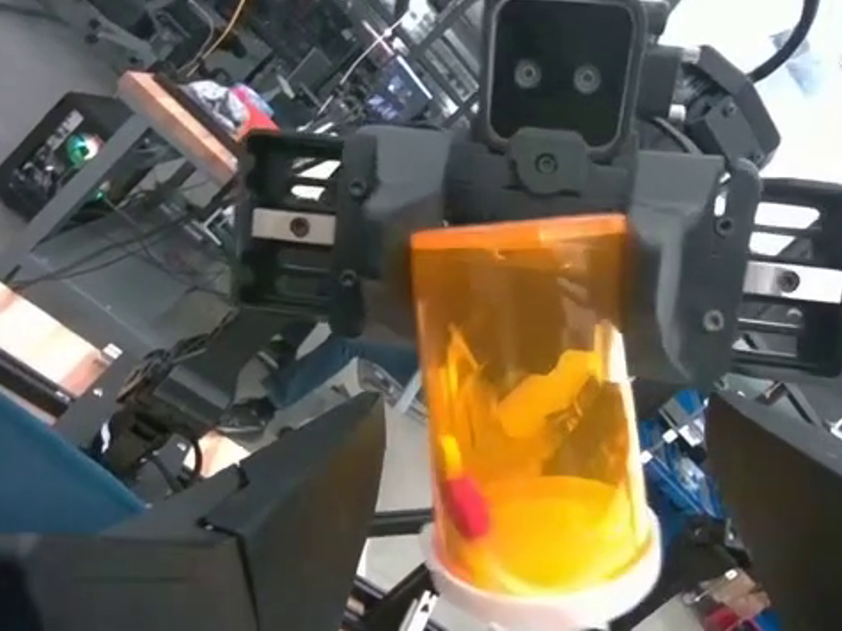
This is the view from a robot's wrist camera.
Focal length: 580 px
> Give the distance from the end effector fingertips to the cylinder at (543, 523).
0.020 m.
